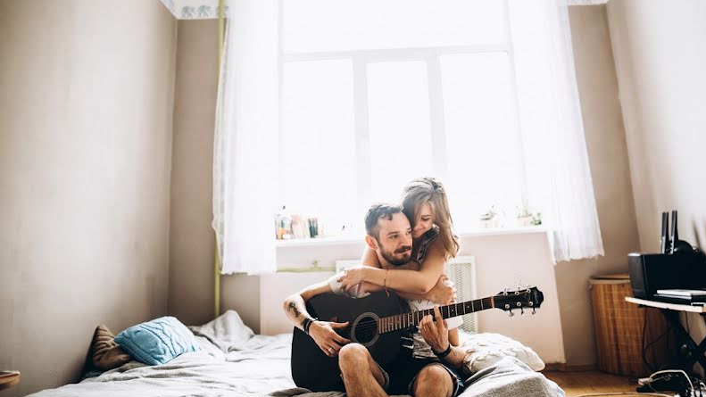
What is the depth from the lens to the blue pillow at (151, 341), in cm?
211.3
